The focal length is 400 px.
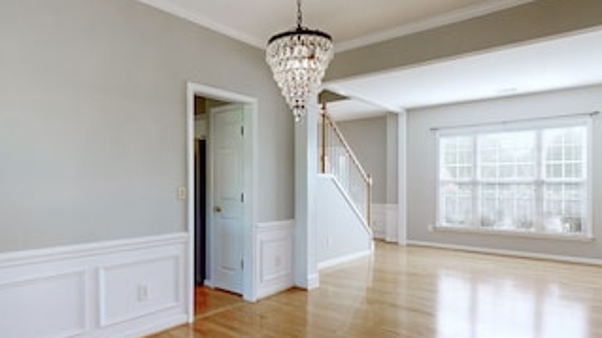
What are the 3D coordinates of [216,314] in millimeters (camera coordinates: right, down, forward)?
(-868, 1432, 3777)

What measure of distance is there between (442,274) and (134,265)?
4224 mm

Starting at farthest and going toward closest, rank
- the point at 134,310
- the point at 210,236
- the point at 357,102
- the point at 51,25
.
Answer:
1. the point at 357,102
2. the point at 210,236
3. the point at 134,310
4. the point at 51,25

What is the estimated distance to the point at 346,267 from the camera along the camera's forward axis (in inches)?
240

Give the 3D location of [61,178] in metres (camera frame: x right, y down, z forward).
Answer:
(-1.74, 0.07, 2.64)

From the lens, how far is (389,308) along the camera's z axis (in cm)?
418

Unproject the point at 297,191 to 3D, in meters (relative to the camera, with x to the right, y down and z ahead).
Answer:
(-0.10, 0.29, 4.86)

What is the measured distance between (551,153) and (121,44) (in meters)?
6.91

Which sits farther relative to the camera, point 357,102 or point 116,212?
point 357,102

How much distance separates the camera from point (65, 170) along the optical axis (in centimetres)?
266

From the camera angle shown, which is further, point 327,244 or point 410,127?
point 410,127

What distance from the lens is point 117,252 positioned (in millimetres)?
3002

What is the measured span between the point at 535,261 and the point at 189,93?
616cm

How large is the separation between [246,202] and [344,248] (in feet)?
8.79

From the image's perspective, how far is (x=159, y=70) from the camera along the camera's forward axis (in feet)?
11.0

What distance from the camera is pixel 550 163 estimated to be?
724cm

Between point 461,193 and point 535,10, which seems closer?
point 535,10

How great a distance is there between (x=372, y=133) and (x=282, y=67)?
660 cm

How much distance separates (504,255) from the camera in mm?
7301

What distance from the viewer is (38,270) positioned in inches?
98.4

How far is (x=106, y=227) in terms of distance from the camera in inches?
115

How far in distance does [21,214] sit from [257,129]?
2472mm

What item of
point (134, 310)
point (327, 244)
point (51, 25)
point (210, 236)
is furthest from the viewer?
point (327, 244)
